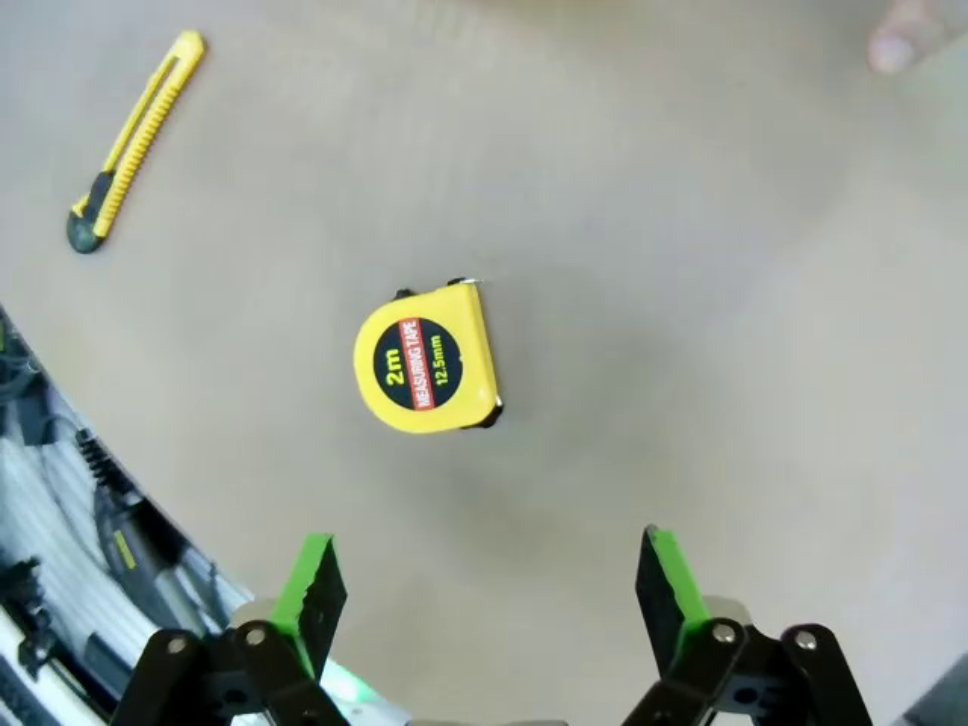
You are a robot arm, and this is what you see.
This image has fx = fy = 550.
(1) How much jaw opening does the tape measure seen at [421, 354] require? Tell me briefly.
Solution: The width across the tape measure seen at [421, 354] works out to 0.058 meters.
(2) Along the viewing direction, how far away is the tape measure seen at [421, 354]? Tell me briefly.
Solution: The tape measure seen at [421, 354] lies at roughly 0.226 meters from the camera.
